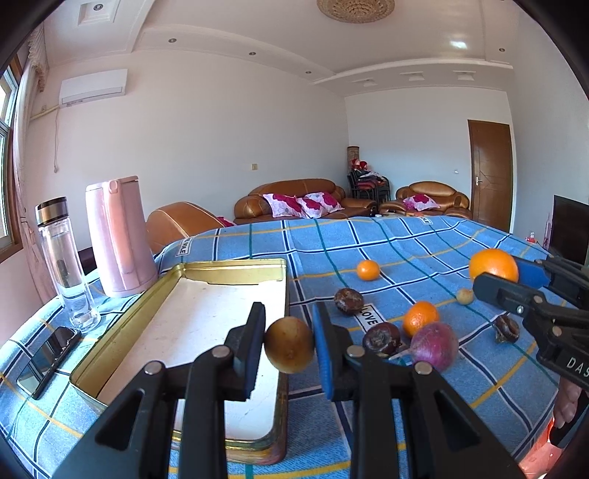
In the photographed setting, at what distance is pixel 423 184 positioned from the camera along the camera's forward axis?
324.9cm

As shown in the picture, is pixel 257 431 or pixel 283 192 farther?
pixel 283 192

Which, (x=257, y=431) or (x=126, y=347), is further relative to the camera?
(x=126, y=347)

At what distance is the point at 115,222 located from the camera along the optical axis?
278 millimetres

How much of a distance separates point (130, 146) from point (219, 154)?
1111 millimetres

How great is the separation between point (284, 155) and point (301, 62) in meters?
1.64

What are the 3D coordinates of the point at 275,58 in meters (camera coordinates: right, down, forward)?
(-0.189, -2.854, 2.405)

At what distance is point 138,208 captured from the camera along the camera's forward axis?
37.0 cm

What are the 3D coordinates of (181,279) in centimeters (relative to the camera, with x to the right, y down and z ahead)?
(-18.5, 4.8, 36.0)

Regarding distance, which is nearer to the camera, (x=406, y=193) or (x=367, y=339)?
(x=367, y=339)

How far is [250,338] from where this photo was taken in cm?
8.5

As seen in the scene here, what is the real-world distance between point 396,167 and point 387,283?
4.25 meters

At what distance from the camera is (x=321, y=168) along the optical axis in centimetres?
381.2

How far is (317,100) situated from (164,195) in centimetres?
315.9

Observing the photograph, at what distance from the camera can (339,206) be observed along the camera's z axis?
3.18 metres

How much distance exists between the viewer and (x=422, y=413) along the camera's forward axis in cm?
4.4

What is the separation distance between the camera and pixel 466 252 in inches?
15.70
